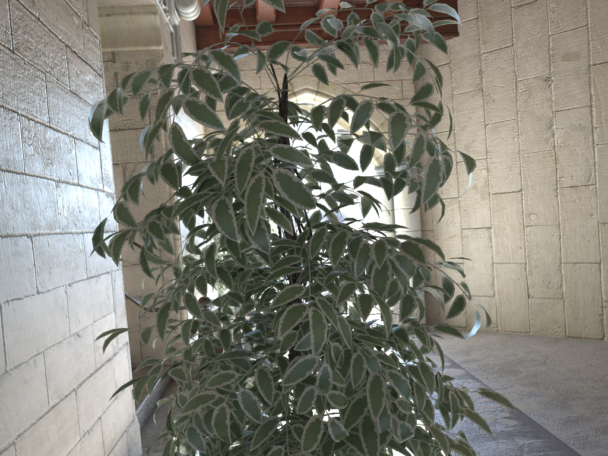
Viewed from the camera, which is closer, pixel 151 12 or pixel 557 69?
pixel 151 12

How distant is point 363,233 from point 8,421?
32.5 inches

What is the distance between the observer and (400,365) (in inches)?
39.7

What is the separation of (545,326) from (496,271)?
0.67 metres

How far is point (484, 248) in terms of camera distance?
5209 millimetres

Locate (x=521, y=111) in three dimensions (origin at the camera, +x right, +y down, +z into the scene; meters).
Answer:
(2.01, -1.31, 4.87)

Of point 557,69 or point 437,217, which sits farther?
point 437,217

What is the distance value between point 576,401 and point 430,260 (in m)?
2.54

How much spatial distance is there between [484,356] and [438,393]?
3623 mm

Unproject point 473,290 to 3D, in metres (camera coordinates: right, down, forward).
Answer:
(1.72, 0.38, 5.32)

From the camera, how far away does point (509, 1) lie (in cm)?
485

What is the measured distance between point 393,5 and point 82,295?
1111 millimetres

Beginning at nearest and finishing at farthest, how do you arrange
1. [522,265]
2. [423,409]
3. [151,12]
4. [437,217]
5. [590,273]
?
[423,409] → [151,12] → [590,273] → [522,265] → [437,217]

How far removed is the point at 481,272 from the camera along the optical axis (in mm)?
5248

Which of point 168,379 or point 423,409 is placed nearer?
point 423,409

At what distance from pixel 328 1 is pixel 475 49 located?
153 cm

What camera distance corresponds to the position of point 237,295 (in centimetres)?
92

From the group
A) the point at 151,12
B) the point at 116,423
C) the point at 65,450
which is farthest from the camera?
the point at 151,12

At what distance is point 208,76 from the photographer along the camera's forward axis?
0.71 meters

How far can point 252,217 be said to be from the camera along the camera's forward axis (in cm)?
70

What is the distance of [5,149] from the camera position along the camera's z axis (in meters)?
1.11

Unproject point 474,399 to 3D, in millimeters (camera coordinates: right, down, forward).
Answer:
(1097, 947, 3380)

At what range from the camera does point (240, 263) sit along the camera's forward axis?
0.85 m
